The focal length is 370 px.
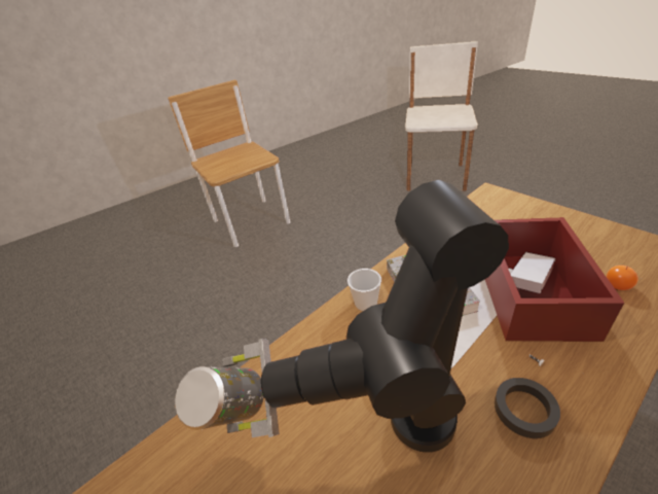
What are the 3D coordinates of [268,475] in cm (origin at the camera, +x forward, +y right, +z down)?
(66.3, -10.7, 40.8)

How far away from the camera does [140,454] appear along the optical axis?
2.360ft

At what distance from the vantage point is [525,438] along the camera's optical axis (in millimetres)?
665

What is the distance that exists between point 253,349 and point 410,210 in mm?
282

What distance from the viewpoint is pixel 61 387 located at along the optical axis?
5.440 feet

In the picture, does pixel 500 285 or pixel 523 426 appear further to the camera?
pixel 500 285

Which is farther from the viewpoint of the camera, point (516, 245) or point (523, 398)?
point (516, 245)

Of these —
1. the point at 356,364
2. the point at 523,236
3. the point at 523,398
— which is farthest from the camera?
the point at 523,236

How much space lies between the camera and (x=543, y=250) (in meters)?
1.013

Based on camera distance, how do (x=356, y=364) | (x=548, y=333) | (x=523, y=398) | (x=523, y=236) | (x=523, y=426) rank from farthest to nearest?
1. (x=523, y=236)
2. (x=548, y=333)
3. (x=523, y=398)
4. (x=523, y=426)
5. (x=356, y=364)

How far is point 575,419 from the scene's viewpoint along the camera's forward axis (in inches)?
26.84

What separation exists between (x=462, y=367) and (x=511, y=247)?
0.405 m

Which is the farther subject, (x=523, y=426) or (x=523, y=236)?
(x=523, y=236)

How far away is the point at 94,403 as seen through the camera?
5.163ft

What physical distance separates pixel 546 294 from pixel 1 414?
212.7 centimetres

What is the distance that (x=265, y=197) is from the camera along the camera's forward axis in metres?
2.821

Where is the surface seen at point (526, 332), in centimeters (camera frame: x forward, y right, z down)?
(80.5, 42.8, 18.6)

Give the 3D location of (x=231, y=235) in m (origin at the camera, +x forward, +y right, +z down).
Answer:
(2.297, -0.600, -0.073)

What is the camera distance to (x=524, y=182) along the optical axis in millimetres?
2577

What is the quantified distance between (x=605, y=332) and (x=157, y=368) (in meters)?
1.666

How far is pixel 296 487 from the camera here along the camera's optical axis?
2.114 feet

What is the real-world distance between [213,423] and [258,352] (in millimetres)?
100

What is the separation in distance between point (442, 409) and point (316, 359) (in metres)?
0.272
